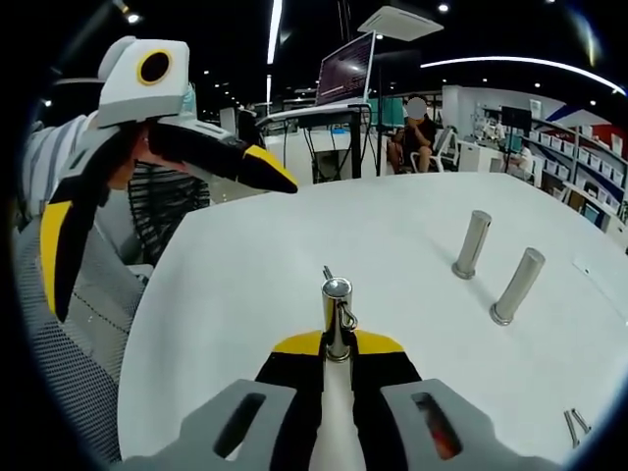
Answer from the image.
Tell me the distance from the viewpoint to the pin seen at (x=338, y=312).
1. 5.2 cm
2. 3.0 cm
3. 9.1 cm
3.
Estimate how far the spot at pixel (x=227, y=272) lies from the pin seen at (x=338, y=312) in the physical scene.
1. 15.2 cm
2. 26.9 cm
1.
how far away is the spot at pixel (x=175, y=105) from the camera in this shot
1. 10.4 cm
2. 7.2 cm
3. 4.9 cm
1.
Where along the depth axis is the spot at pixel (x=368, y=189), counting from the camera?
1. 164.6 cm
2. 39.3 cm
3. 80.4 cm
2.
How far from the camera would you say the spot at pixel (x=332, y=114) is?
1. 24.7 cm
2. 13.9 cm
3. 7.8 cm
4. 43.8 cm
4.
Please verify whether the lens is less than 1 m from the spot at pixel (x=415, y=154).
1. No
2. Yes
1.
